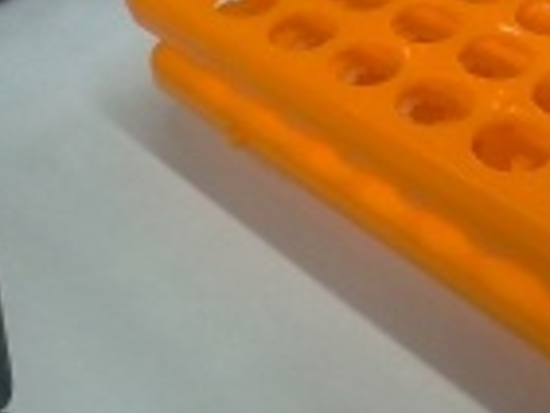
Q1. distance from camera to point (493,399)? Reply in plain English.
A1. In camera coordinates, point (493,399) has a depth of 19.5 centimeters.

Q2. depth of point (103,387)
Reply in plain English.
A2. As far as I can tell, point (103,387) is 21.2 centimeters from the camera.

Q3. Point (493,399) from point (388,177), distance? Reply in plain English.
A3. From point (493,399) to point (388,177) it is 5.8 centimeters.

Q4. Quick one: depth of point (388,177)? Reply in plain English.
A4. From the lens, point (388,177) is about 19.5 centimeters away.

